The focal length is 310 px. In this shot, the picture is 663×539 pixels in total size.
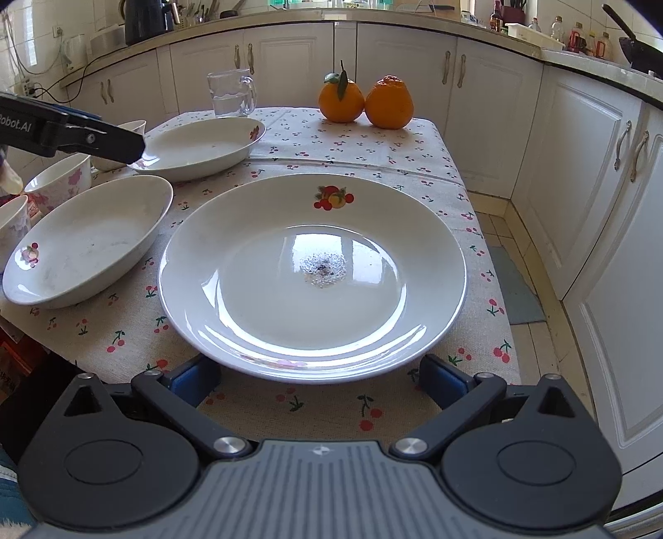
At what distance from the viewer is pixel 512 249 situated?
110.3 centimetres

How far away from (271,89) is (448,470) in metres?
1.369

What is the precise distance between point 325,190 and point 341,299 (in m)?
0.103

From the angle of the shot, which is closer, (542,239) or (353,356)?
(353,356)

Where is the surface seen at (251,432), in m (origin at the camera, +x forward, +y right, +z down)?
(0.129, -0.032, 0.068)

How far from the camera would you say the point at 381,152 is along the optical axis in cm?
37.3

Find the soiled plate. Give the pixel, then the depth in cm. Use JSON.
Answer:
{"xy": [313, 273], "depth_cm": 20.3}

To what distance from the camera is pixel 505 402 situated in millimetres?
77

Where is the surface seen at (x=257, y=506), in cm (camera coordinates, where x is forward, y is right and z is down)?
(4.1, -1.0, 3.6)

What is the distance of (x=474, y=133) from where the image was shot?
1.051 m

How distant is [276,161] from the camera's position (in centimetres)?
34.9

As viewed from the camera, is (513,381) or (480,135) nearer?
(513,381)

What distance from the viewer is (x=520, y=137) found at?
993mm

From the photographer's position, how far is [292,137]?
1.372 feet

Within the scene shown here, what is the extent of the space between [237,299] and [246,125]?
0.301 metres

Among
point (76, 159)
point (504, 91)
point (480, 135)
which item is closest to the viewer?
point (76, 159)

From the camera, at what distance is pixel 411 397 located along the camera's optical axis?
0.142 metres

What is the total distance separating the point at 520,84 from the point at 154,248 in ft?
4.380
